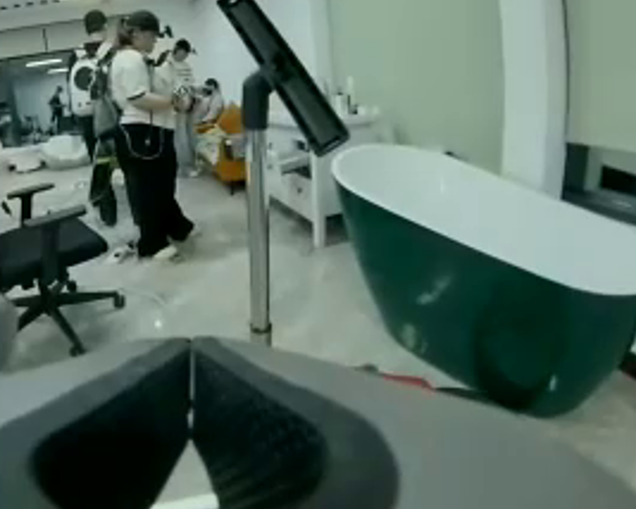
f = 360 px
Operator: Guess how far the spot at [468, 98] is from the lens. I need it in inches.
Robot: 70.8
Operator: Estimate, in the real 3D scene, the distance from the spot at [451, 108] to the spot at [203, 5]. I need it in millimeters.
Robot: 4209
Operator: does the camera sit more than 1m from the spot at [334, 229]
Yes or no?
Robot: Yes
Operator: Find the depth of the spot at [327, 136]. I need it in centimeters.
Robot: 40.2
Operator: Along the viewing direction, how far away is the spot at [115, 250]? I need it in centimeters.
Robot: 209.3
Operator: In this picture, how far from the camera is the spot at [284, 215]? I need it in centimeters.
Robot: 276.5
